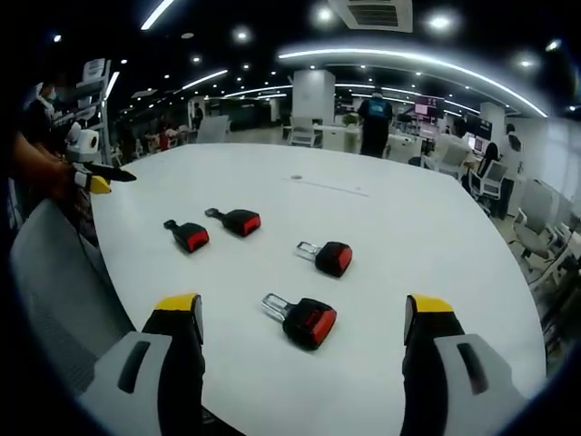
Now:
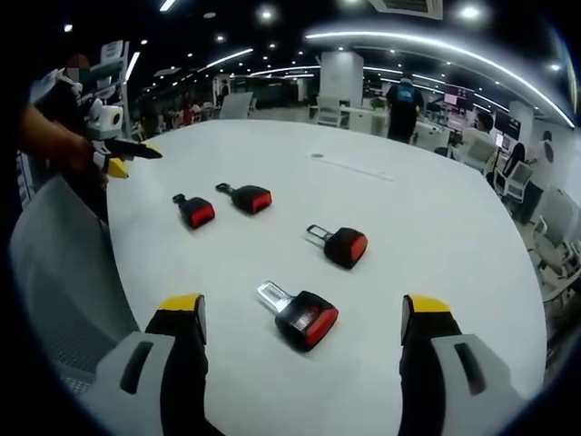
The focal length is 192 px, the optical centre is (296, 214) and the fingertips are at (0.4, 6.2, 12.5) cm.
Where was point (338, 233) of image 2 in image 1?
[325, 247]
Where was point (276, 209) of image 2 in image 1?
[265, 230]
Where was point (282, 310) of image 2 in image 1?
[287, 317]
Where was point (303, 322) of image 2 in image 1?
[308, 324]
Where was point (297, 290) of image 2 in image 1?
[297, 299]
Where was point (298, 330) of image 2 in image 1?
[305, 330]
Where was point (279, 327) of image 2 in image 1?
[286, 331]
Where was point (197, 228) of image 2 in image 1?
[193, 252]
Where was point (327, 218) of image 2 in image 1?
[313, 234]
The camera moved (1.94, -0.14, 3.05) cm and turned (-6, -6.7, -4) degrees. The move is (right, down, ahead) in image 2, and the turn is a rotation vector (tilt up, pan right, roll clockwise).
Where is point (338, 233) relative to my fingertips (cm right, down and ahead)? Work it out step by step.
In image 1: (325, 247)
Lens distortion: small
With the camera's turn undone = (325, 247) rotated by (6, 6.7, 4) degrees = (346, 230)
Parallax in x = 346 - 338 = 8 px, too small to triangulate
Estimated depth ≈ 25.4 cm
Right of the camera ≈ 5.6 cm
Down from the camera ≈ 2.7 cm
From the fingertips = (right, down, depth) - fingertips = (5.6, 2.7, 25.4) - (0.4, 6.2, 12.5) = (5.2, -3.5, 12.9) cm
If I closed now, would that point be between the fingertips? no
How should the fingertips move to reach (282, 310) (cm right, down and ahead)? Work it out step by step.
In image 1: (287, 317)
Lens distortion: small
With the camera's turn undone = (287, 317) rotated by (6, 6.7, 4) degrees = (303, 292)
Parallax in x = 303 - 282 = 21 px
Pixels from centre = 303 - 296 = 7 px
Depth = (focal length × move right - pixels from centre × move ahead) / parallax = (192 × 1.94 - 7 × 3.05) / 21 = (372.48 - 21.35) / 21 = 351.13 / 21 = 16.7 cm
Right of the camera ≈ -1.3 cm
Down from the camera ≈ 9.2 cm
From the fingertips = (right, down, depth) - fingertips = (-1.3, 9.2, 16.7) - (0.4, 6.2, 12.5) = (-1.7, 3.0, 4.2) cm
If I closed now, would that point be between the fingertips? no
